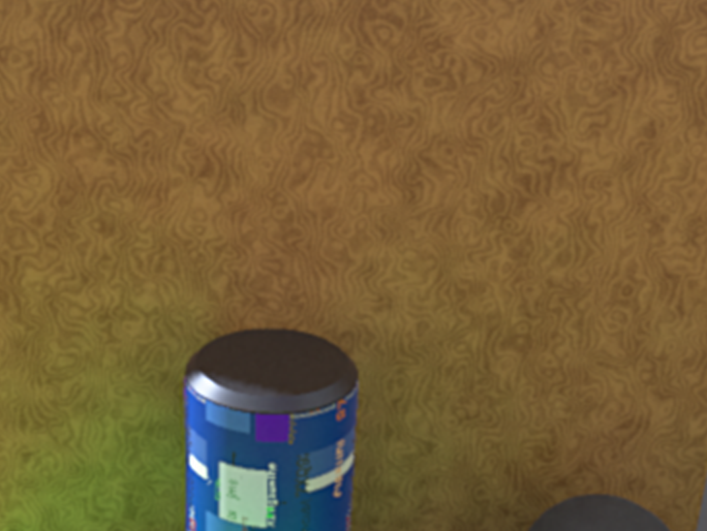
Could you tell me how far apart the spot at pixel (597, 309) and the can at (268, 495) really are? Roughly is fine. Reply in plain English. The distance from the spot at pixel (597, 309) to the can at (268, 495) is 16 cm.
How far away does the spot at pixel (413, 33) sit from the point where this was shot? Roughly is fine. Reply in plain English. The spot at pixel (413, 33) has a depth from the camera of 38 cm.
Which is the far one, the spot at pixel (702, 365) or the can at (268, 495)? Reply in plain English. Of the spot at pixel (702, 365) and the can at (268, 495), the one farther from the camera is the spot at pixel (702, 365).
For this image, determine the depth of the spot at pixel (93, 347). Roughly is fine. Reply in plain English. Seen from the camera, the spot at pixel (93, 347) lies at a depth of 42 cm.
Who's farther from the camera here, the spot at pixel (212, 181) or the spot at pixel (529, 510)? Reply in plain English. Between the spot at pixel (212, 181) and the spot at pixel (529, 510), the object deeper in the scene is the spot at pixel (529, 510).
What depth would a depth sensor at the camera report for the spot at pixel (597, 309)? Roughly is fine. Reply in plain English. The image puts the spot at pixel (597, 309) at a depth of 42 cm.
